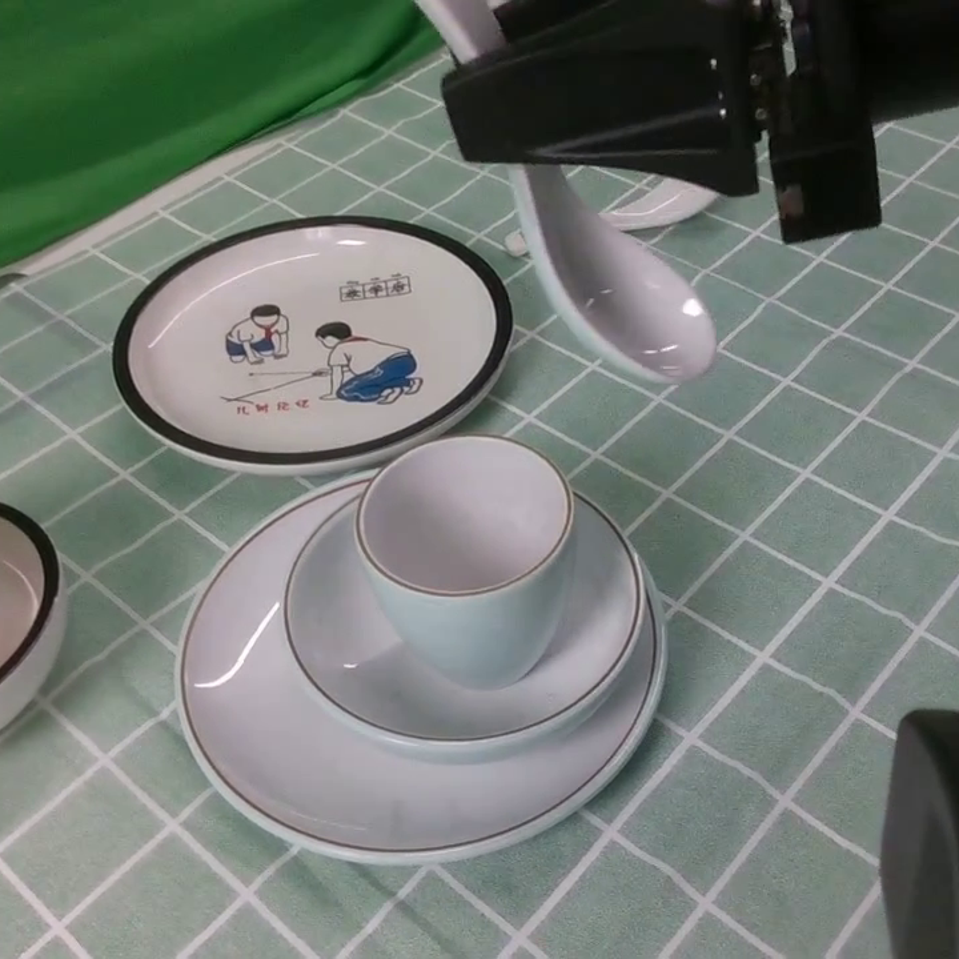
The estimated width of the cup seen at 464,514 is 0.067 m.
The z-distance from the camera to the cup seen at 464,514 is 0.419 m.
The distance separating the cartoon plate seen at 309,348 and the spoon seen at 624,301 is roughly 0.294 m.
